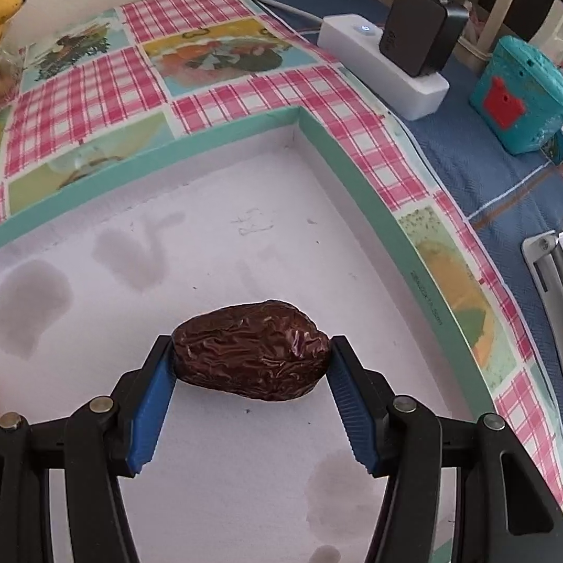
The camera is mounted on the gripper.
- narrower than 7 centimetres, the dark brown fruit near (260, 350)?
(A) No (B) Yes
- (B)
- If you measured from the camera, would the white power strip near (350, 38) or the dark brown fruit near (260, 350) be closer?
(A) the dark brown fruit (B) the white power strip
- (A)
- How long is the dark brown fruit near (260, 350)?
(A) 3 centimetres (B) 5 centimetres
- (B)
